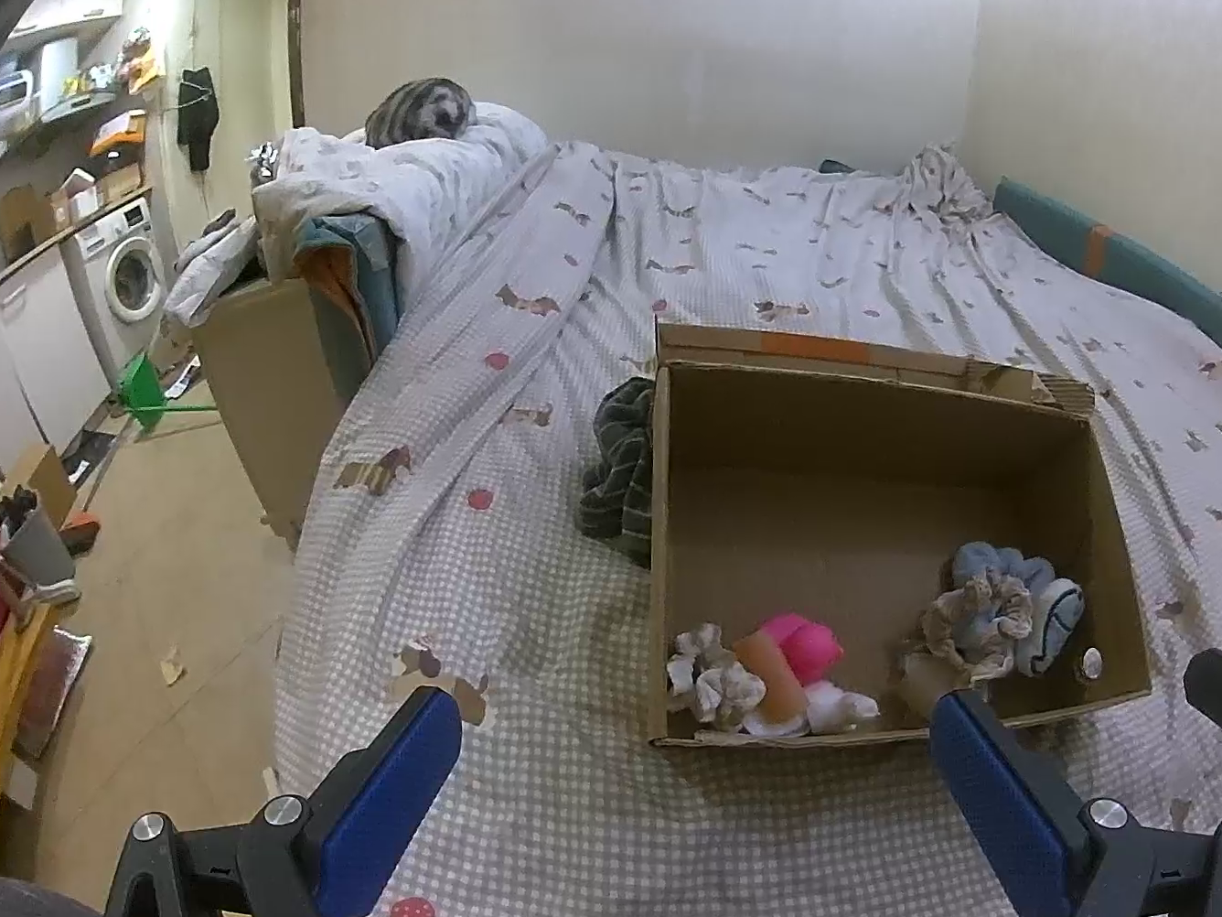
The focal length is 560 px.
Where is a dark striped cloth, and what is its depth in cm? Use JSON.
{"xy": [620, 469], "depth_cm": 38.2}
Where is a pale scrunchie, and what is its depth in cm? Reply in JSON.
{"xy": [710, 682], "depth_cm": 28.7}
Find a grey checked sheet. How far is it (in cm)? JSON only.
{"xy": [536, 819], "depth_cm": 24.5}
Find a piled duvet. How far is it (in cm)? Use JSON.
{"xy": [382, 178], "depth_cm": 43.8}
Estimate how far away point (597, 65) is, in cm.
118.5
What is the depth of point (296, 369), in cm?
61.8
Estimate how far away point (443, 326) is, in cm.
51.6
